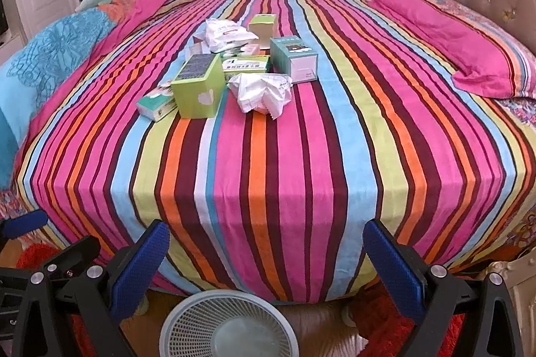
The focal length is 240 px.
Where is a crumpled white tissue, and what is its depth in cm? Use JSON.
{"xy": [262, 93], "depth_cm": 25.5}
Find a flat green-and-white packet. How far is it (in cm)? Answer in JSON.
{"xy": [156, 106], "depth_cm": 29.4}
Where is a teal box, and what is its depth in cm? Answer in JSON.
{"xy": [295, 60], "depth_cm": 30.8}
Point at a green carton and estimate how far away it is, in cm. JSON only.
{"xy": [197, 91], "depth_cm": 26.9}
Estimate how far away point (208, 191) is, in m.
0.234
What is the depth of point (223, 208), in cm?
23.2
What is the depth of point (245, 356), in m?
0.445
